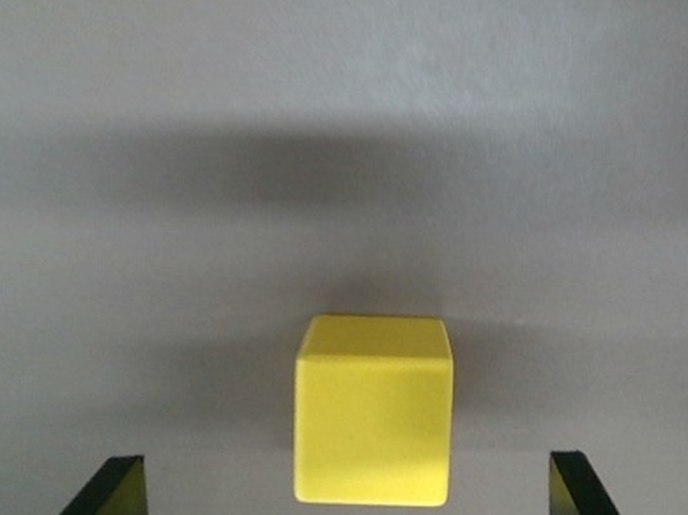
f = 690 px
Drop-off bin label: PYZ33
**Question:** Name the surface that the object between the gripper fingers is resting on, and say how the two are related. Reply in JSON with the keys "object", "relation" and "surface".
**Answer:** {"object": "yellow block", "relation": "on", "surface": "plain grey surface"}

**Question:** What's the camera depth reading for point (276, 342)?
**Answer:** Around 0.270 m.

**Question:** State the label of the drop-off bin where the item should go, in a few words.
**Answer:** Bin PYZ33

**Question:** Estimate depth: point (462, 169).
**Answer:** Around 0.253 m.

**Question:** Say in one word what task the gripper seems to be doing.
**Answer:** Grasping

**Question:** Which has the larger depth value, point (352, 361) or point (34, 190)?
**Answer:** Point (34, 190).

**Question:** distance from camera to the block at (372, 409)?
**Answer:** Around 0.222 m.

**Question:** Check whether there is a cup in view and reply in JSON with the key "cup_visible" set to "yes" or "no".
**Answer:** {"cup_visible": "no"}

